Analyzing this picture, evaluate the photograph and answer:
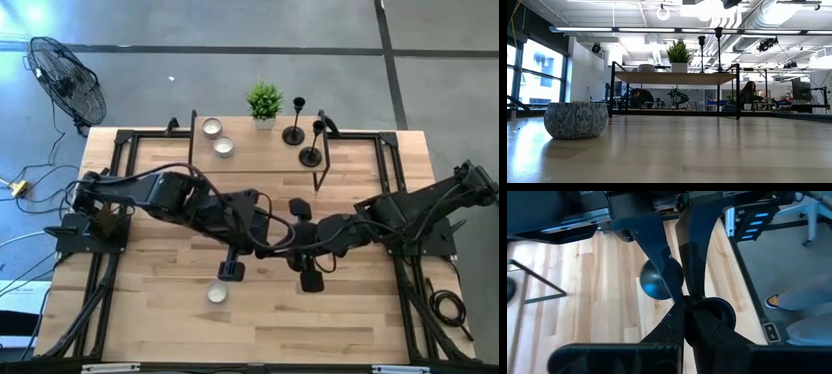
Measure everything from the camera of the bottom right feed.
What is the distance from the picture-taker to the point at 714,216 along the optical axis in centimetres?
10.7

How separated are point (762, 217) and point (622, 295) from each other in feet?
2.030

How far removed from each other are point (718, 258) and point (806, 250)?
168.3cm

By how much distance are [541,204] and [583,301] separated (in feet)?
1.454

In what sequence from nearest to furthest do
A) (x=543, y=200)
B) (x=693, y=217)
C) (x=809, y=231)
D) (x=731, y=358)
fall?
(x=731, y=358) → (x=543, y=200) → (x=693, y=217) → (x=809, y=231)

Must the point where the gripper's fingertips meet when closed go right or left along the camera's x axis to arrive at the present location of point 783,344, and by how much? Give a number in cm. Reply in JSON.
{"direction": "right", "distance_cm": 25.8}

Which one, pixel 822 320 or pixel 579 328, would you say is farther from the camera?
pixel 822 320

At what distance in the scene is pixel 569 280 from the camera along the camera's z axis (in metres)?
0.500

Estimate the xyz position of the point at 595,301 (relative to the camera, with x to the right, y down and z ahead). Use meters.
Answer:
(-0.219, 0.049, 0.474)

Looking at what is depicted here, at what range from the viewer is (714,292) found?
1.590ft

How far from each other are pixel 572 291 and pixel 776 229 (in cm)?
201.4

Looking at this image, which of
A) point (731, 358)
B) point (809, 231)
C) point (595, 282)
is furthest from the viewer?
point (809, 231)

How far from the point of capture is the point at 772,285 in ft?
4.884

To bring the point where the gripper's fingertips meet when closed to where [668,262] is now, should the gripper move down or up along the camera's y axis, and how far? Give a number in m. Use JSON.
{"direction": "up", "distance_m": 0.034}

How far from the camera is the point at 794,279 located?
1.515 meters

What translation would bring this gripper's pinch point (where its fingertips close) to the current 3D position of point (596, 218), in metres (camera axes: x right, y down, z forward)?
(-0.061, -0.064, 0.003)

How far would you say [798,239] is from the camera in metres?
1.712

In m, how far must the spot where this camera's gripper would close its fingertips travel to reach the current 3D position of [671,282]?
0.025

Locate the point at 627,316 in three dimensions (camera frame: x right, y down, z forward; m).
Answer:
(-0.118, 0.091, 0.456)

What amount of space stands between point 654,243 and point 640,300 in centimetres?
38.3

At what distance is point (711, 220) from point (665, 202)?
36mm

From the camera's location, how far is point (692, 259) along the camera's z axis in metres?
0.117

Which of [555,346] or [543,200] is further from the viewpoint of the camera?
[555,346]

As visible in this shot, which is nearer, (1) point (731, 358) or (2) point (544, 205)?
(1) point (731, 358)

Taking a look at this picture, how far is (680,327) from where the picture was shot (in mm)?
72

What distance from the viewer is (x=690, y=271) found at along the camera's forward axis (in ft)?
0.392

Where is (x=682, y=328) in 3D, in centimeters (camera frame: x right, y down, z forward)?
(0.5, 1.9, 7.1)
